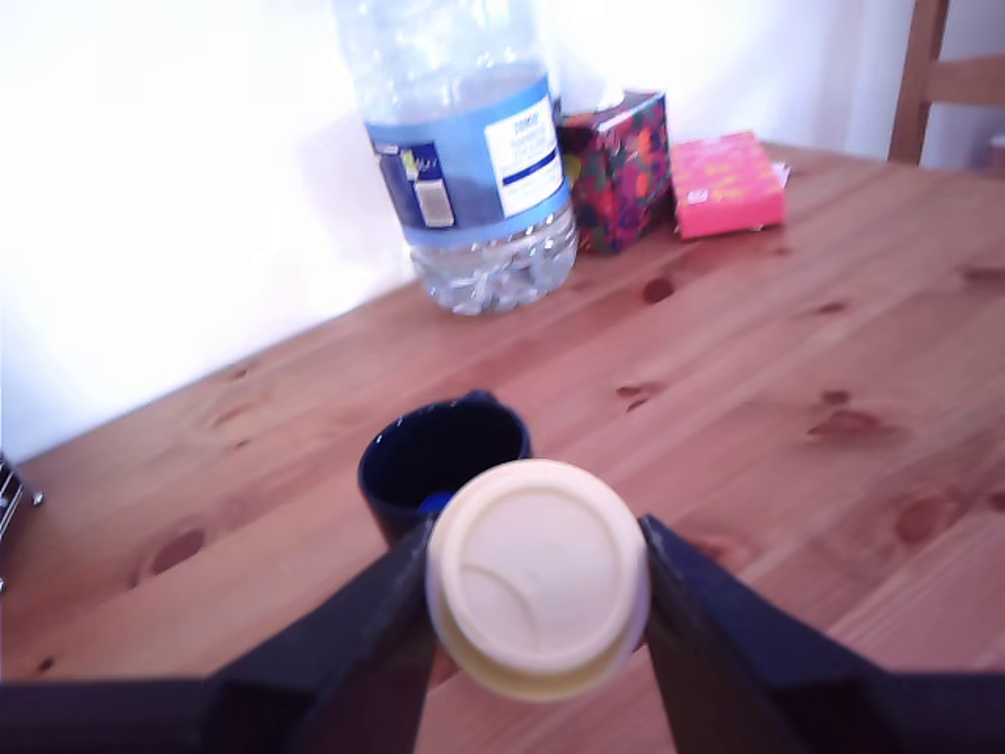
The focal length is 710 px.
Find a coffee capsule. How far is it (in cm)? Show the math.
Location: (539, 575)
Opposite edges: (537, 459), (537, 701)
Apparent span = 701 - 459 = 242 px
True span ~ 3.7 cm
Distance = focal length * true span / apparent span = 710 * 3.7 / 242 = 10.9 cm
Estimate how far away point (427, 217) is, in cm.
56.9
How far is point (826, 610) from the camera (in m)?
0.323
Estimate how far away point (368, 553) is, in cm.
41.8
